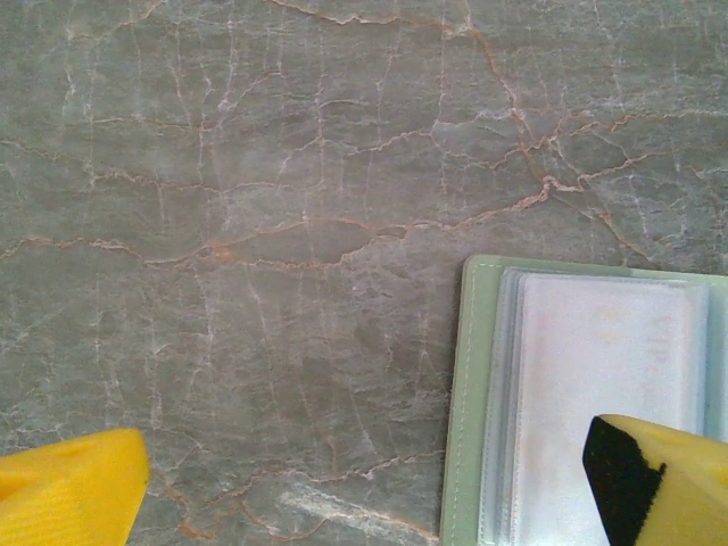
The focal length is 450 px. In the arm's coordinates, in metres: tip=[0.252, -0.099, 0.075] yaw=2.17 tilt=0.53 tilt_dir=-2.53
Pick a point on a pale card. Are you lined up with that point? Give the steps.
Pale card: pixel (592, 353)
Where the gripper would land: (367, 385)
Error right in the image ~ 0.074 m
Error up in the image ~ 0.011 m
Image right, in the arm's axes = (cos(yaw), sin(yaw)) = (cos(2.17), sin(2.17)) = (-0.564, 0.826)
Image up, in the arm's axes = (-sin(yaw), cos(yaw)) = (-0.826, -0.564)
Move = error right * image right + error up * image up = 0.074 * (-0.564, 0.826) + 0.011 * (-0.826, -0.564) = (-0.051, 0.055) m
New position = tip + move = (0.252, -0.099) + (-0.051, 0.055) = (0.201, -0.044) m
Length of the move = sqrt((-0.051)**2 + 0.055**2) = 0.075 m
Lined up (within 0.02 m)? 0.075 >= 0.02, so no
